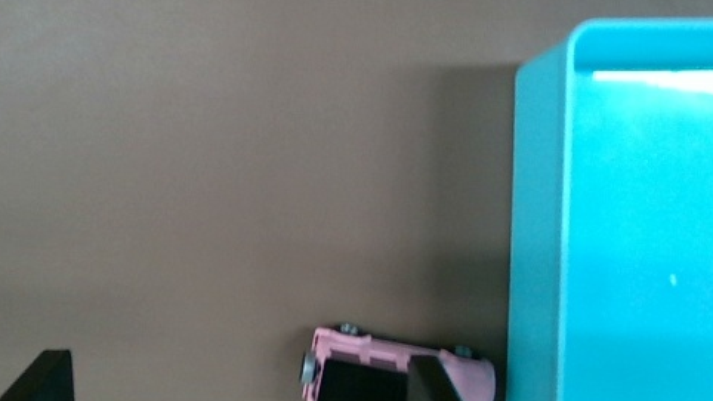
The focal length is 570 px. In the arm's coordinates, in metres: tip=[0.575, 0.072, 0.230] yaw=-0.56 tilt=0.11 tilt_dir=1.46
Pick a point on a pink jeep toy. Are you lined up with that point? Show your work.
Pink jeep toy: at (354, 378)
Spot straight below the gripper: (281, 239)
Error right in the picture: about 0.046 m
Error up in the picture: about -0.077 m
Picture right, in the arm's axes = (cos(yaw), sin(yaw)) = (cos(-0.56), sin(-0.56)) = (0.847, -0.531)
Picture up, in the arm's axes = (-sin(yaw), cos(yaw)) = (0.531, 0.847)
Move = error right * picture right + error up * picture up = 0.046 * (0.847, -0.531) + (-0.077) * (0.531, 0.847) = (-0.002, -0.090) m
New position = tip + move = (0.575, 0.072) + (-0.002, -0.090) = (0.573, -0.018) m
Length of the move = sqrt((-0.002)^2 + (-0.090)^2) = 0.090 m
Lined up (within 0.02 m)? 0.090 >= 0.02, so no
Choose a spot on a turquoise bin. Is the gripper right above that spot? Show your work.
Turquoise bin: at (632, 252)
Spot straight below the gripper: (281, 239)
Error right in the picture: about 0.240 m
Error up in the picture: about -0.010 m
Picture right, in the arm's axes = (cos(yaw), sin(yaw)) = (cos(-0.56), sin(-0.56)) = (0.847, -0.531)
Picture up, in the arm's axes = (-sin(yaw), cos(yaw)) = (0.531, 0.847)
Move = error right * picture right + error up * picture up = 0.240 * (0.847, -0.531) + (-0.010) * (0.531, 0.847) = (0.198, -0.136) m
New position = tip + move = (0.575, 0.072) + (0.198, -0.136) = (0.773, -0.064) m
Length of the move = sqrt(0.198^2 + (-0.136)^2) = 0.240 m
Lined up (within 0.02 m)? 0.240 >= 0.02, so no
